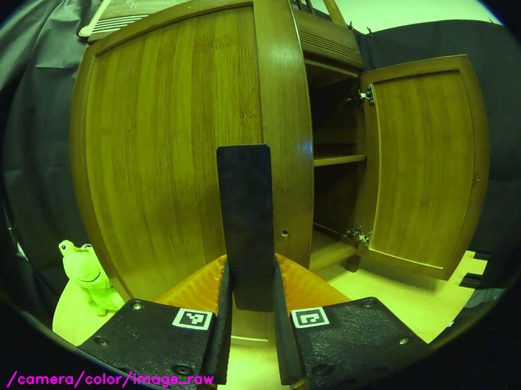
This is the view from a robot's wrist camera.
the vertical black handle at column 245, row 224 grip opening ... 0.03 m
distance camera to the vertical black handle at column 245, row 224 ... 0.11 m
